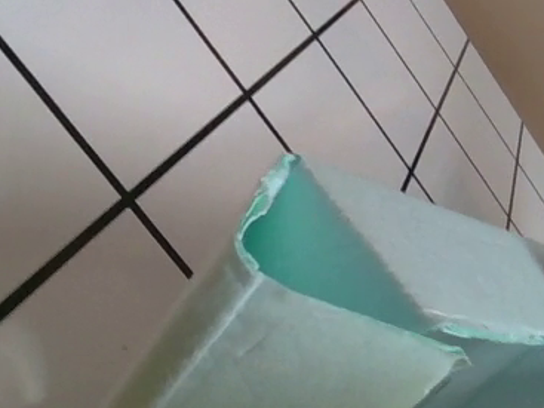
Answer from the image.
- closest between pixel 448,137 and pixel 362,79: pixel 362,79
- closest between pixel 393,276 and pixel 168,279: pixel 393,276
